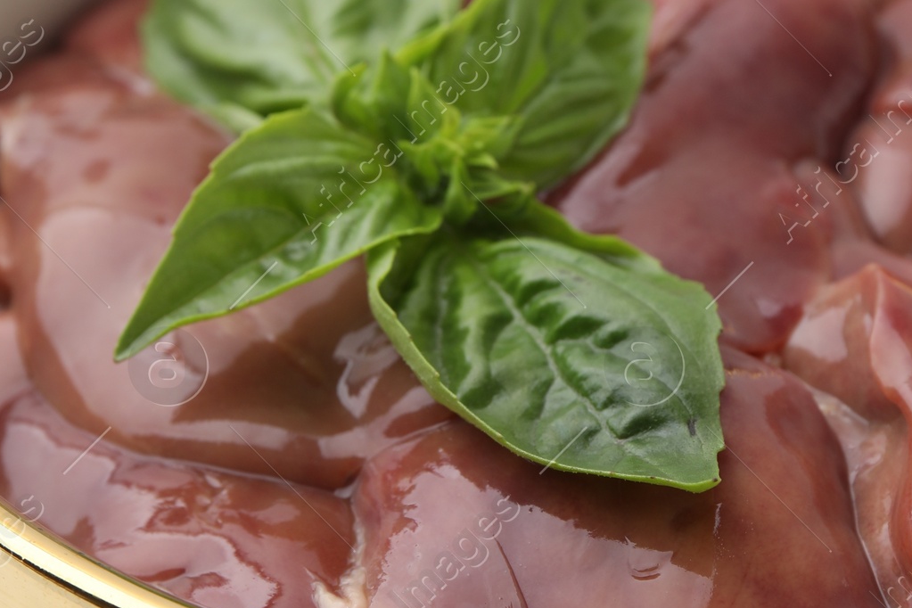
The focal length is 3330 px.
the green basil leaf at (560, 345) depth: 29.4 cm
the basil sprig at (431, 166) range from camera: 31.4 cm
